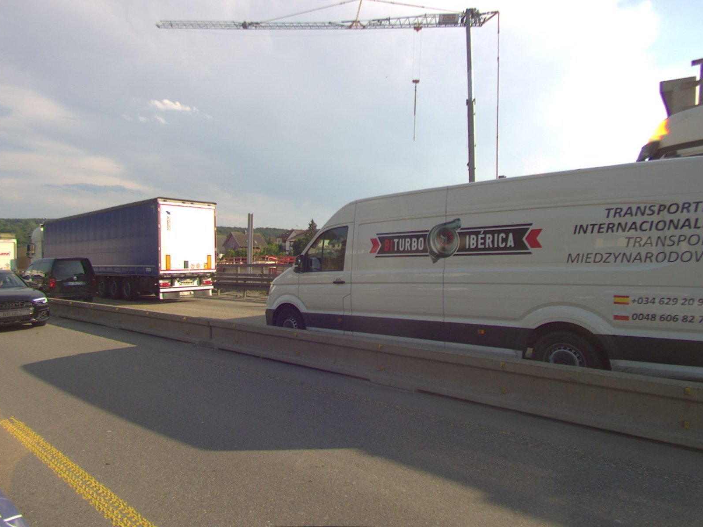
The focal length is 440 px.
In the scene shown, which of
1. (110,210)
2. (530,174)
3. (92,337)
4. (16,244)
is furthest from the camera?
(16,244)

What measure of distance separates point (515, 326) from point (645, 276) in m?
1.38

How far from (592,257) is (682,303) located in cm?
87

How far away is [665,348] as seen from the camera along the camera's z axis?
4661 millimetres

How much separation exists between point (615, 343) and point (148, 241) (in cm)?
1587

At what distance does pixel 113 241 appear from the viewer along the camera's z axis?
18493mm

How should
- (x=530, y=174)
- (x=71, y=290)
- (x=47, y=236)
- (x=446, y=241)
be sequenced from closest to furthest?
(x=530, y=174), (x=446, y=241), (x=71, y=290), (x=47, y=236)

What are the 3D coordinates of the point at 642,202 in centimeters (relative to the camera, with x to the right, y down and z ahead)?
(297, -60, 468)

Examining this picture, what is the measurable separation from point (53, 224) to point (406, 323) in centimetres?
2430

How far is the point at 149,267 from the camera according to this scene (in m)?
16.5

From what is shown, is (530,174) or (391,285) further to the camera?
(391,285)

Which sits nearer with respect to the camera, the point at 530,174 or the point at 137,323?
the point at 530,174

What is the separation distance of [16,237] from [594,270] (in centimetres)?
4373

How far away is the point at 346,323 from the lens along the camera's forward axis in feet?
22.6

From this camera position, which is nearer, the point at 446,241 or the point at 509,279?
the point at 509,279

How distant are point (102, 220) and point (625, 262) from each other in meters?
20.3

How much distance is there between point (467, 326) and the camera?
18.9 feet

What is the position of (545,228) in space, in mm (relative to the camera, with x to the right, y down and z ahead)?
(2222, -390, 5184)

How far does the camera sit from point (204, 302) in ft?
58.8

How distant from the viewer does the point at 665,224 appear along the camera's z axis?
455 centimetres

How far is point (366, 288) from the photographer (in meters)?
6.70

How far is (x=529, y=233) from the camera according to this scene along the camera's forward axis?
5299 millimetres

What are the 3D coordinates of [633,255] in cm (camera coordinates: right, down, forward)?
(289, -8, 470)
